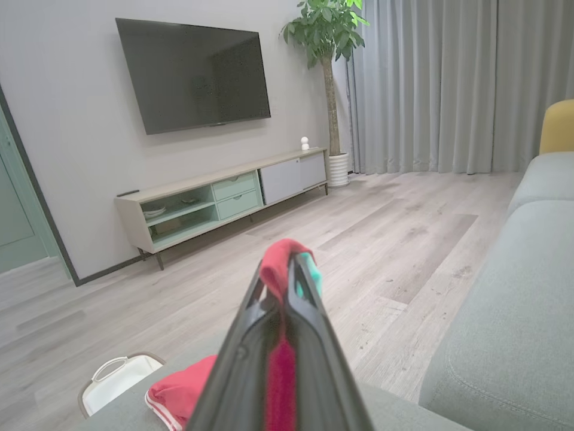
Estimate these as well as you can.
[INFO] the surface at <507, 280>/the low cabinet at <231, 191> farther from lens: the low cabinet at <231, 191>
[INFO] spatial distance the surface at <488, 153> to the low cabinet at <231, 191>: 2.65 metres
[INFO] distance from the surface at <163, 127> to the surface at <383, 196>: 2.01 metres
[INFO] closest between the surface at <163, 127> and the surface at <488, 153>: the surface at <163, 127>
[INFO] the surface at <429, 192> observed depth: 2.76 metres
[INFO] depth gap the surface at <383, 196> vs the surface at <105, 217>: 0.88 metres
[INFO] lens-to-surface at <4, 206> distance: 2.33 metres
